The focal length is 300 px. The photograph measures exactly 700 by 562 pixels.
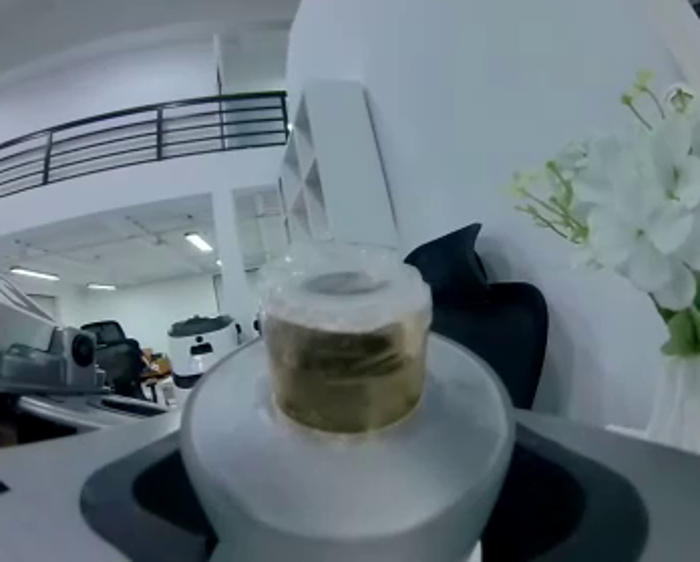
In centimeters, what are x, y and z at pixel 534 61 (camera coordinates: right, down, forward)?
(32.8, -38.5, 41.0)

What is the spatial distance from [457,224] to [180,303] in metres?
5.598

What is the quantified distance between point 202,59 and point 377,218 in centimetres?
401.8

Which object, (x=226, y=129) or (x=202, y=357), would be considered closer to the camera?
(x=202, y=357)

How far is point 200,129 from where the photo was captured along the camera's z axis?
10.194 ft

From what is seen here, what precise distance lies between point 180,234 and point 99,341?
235.6 cm

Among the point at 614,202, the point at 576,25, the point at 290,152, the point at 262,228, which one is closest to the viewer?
the point at 614,202

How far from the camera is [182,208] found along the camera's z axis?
310.8 centimetres

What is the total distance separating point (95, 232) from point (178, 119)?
66.77 inches

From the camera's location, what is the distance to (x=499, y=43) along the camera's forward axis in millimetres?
464

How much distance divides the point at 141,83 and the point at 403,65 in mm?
3981

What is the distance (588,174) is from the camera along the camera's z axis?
0.108 m

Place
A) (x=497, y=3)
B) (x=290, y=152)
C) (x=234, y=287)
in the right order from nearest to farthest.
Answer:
(x=497, y=3), (x=290, y=152), (x=234, y=287)

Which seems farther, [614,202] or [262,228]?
[262,228]

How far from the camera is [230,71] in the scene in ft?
11.262

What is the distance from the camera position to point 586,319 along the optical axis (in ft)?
1.461

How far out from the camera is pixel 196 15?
9.373ft

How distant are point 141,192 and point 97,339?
177.7 cm

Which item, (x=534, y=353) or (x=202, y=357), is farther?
(x=202, y=357)

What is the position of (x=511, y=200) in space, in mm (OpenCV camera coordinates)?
(333, -162, 565)

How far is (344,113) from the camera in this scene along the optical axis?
1.077 meters

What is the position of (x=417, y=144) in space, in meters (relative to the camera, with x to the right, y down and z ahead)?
(0.204, -0.412, 0.850)

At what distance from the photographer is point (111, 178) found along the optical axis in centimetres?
272.5
